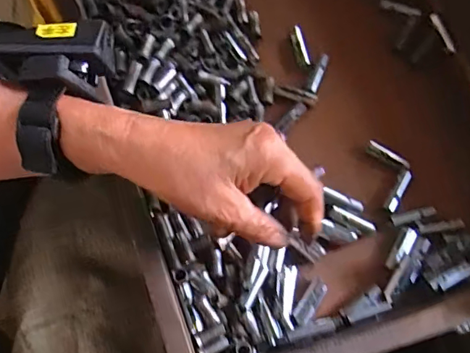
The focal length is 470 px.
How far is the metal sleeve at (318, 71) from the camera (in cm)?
40.7
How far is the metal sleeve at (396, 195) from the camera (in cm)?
38.4
